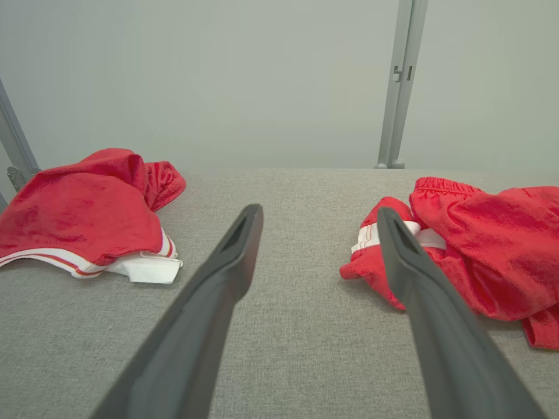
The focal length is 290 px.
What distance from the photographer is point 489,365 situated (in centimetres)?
4.8

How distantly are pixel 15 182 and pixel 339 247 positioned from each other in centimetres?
88.9

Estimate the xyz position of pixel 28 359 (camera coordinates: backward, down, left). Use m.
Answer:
(-0.217, 0.109, 0.182)

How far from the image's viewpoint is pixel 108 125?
0.740 meters

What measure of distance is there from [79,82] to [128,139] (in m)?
0.158

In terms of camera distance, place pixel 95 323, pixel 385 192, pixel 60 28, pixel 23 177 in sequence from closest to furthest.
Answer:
1. pixel 95 323
2. pixel 385 192
3. pixel 60 28
4. pixel 23 177

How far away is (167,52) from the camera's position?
2.107 feet

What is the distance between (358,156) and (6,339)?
722mm

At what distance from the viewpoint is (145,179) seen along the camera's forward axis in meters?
0.347

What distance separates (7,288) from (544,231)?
1.513 ft

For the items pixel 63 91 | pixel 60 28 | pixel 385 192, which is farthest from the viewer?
pixel 63 91

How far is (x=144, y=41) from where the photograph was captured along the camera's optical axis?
0.634 meters

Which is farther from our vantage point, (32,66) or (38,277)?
(32,66)

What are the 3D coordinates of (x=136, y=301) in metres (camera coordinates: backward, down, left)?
(-0.252, 0.077, 0.119)

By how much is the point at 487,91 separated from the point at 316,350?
791 mm

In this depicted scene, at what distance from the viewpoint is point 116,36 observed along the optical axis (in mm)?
631

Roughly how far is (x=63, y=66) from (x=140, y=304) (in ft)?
2.279

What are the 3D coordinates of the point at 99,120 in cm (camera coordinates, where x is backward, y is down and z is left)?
(-73.3, -22.2, 44.3)

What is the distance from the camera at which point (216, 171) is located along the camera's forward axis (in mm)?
465

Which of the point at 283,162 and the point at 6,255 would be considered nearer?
the point at 6,255

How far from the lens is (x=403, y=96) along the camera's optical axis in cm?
67.6

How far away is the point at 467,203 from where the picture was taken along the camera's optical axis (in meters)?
0.215

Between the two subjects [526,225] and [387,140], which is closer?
[526,225]
